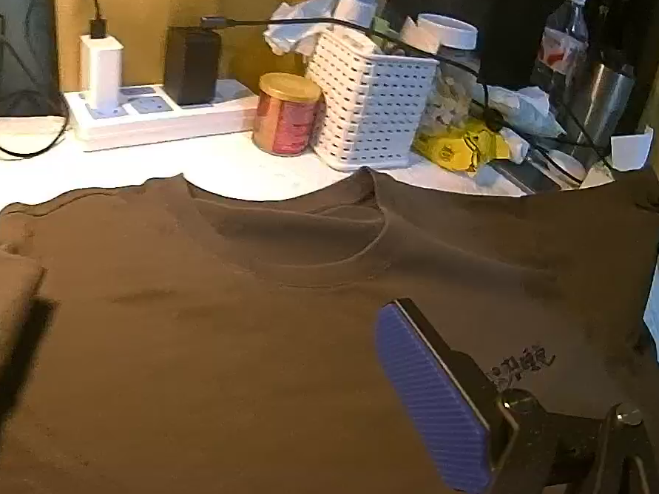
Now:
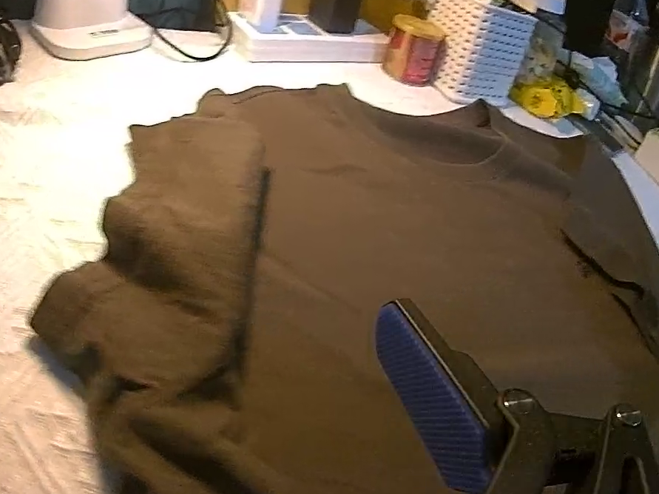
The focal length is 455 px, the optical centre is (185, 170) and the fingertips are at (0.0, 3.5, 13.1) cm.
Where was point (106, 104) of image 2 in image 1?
out of view
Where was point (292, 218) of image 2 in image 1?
[65, 369]
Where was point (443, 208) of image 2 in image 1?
[283, 335]
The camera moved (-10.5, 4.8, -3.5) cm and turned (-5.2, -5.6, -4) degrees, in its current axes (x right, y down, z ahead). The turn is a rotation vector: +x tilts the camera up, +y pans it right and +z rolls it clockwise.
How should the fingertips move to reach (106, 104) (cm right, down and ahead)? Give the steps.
Match in image 1: out of view, so can't triangulate
Depth ≈ 32.4 cm
Right of the camera ≈ -5.8 cm
Down from the camera ≈ -4.8 cm
From the fingertips = (right, down, depth) - fingertips = (-5.8, -4.8, 32.4) - (0.0, 3.5, 13.1) = (-5.8, -8.3, 19.3) cm
Between the fingers? no
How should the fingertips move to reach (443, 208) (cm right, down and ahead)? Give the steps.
Match in image 1: (283, 335)
Lens distortion: too large to triangulate
Depth ≈ 27.2 cm
Right of the camera ≈ 17.5 cm
Down from the camera ≈ 2.6 cm
From the fingertips = (right, down, depth) - fingertips = (17.5, 2.6, 27.2) - (0.0, 3.5, 13.1) = (17.5, -0.9, 14.1) cm
Between the fingers? no
